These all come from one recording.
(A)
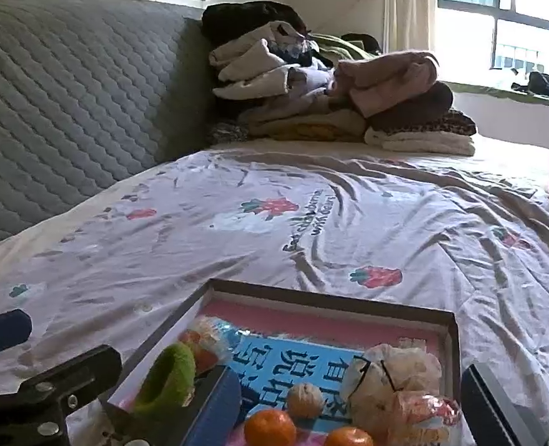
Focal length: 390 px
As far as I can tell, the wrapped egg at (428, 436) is 8.3 inches from the camera.
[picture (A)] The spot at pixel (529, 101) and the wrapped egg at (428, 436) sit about 115.7 inches from each other.
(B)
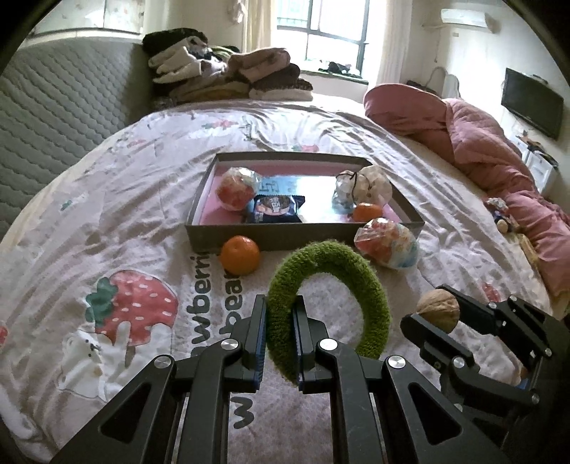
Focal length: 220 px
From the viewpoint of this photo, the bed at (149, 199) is 12.0 inches away.
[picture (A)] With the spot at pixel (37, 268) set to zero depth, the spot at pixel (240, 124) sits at 35.7 inches.
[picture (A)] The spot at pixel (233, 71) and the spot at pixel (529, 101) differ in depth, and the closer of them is the spot at pixel (233, 71).
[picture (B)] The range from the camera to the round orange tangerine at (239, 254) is 8.3 inches.
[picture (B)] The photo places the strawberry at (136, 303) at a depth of 6.9 inches.
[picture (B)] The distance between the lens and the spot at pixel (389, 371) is 2.4 inches.
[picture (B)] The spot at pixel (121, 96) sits 26.6 inches from the camera.
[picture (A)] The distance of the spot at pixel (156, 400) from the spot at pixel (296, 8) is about 117.6 inches.
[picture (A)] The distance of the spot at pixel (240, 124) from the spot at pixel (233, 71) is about 8.4 inches.
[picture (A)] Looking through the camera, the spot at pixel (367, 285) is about 19.8 inches away.
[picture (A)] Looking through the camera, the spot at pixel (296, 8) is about 104.4 inches away.
